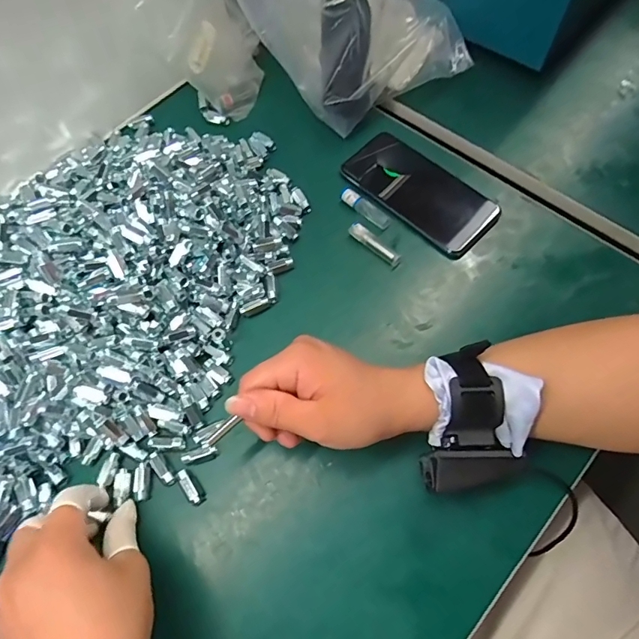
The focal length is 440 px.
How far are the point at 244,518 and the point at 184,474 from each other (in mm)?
58

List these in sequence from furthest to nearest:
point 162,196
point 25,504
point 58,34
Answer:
point 58,34, point 162,196, point 25,504

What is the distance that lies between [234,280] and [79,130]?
10.34 inches

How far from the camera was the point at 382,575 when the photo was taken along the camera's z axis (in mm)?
317

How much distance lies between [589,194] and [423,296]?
8.36 inches

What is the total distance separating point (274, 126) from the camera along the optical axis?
499 mm

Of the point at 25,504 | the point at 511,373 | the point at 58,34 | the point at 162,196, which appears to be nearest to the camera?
the point at 511,373

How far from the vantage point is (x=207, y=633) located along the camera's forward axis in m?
0.310

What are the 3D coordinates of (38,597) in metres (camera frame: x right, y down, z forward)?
(-0.157, 0.155, 0.248)

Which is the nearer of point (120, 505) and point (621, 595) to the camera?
point (120, 505)

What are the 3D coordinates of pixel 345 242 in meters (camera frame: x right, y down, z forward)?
(0.025, -0.075, 0.432)

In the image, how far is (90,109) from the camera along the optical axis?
488 millimetres

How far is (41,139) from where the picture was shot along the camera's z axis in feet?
1.550

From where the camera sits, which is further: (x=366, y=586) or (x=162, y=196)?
(x=162, y=196)

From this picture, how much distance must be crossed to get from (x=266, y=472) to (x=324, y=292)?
0.167m

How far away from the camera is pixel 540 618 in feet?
1.396

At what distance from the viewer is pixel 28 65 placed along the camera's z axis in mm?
446

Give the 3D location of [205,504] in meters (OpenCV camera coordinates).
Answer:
(-0.089, 0.144, 0.347)

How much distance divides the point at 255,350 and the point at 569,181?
14.32 inches

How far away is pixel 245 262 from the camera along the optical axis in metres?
0.415

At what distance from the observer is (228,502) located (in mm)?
347

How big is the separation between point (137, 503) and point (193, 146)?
34.7 cm
